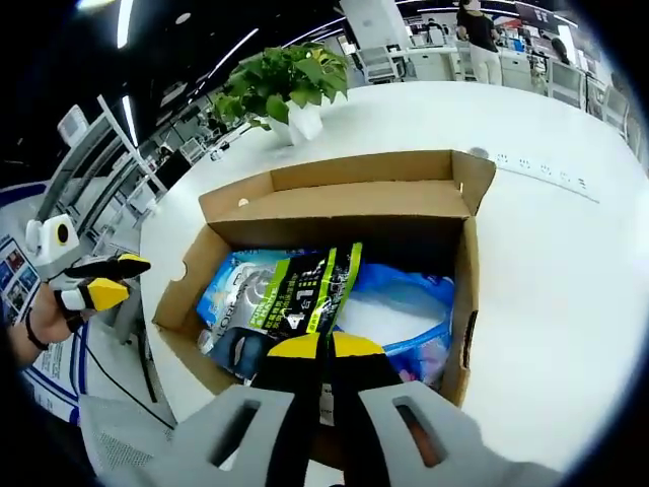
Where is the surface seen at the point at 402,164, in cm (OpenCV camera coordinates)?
(9.9, -9.6, 25.2)

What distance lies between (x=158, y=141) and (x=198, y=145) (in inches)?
62.68

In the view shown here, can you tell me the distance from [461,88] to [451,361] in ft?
2.541

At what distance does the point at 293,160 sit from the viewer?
485 mm

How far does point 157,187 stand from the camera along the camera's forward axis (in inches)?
62.44

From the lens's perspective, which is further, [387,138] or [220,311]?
[387,138]

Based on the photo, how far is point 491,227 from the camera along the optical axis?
18.7 cm

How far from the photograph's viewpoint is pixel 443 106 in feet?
1.346

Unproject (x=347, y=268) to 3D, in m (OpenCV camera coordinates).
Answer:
(0.016, 0.021, 0.155)

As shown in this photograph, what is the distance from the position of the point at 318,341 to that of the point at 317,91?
52.5 cm

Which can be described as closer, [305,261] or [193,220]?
[305,261]

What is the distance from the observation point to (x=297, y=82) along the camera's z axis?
1.282 feet

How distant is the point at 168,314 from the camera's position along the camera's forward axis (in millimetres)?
195

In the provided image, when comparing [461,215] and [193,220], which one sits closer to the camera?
[461,215]

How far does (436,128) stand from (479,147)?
112 mm

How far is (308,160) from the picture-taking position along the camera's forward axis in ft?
1.478

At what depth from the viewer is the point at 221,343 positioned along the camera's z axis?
160 mm

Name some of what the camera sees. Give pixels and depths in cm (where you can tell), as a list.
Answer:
- box (367, 197)
- pouch (304, 289): 16.2 cm
